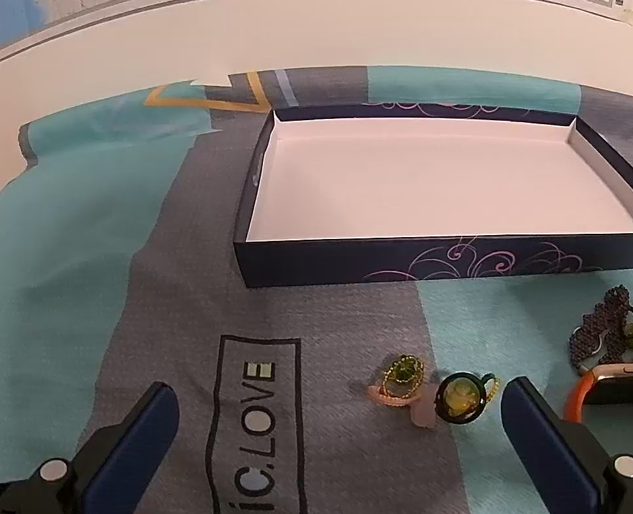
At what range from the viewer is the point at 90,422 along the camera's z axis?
0.16 metres

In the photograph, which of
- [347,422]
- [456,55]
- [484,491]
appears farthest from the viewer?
[456,55]

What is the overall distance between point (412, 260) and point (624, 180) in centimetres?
22.2

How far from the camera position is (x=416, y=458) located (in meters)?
0.14

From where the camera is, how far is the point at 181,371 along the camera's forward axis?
0.18 metres

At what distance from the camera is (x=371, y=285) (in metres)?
0.22

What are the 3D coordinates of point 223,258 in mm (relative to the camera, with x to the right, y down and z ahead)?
(-56, 1, 238)

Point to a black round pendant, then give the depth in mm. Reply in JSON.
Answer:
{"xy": [459, 398], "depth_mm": 153}

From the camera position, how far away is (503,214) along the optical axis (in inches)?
9.98

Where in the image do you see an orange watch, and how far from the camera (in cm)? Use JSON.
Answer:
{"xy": [620, 391], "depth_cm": 13.7}

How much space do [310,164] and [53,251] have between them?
0.21 m

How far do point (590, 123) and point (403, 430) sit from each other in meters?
0.44

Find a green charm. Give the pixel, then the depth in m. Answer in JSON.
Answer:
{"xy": [399, 375], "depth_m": 0.166}

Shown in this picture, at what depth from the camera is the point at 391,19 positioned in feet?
1.17

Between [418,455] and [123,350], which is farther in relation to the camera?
[123,350]

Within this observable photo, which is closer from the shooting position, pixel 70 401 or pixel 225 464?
pixel 225 464

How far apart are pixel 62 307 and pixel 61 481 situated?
0.615 feet

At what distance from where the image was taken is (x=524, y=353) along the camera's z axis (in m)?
0.17

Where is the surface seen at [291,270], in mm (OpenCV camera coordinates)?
(-13, 7, 209)

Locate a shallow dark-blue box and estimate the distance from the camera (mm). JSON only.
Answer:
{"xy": [459, 260], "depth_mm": 203}

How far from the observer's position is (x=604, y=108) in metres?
0.37

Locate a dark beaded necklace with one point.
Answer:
(601, 332)
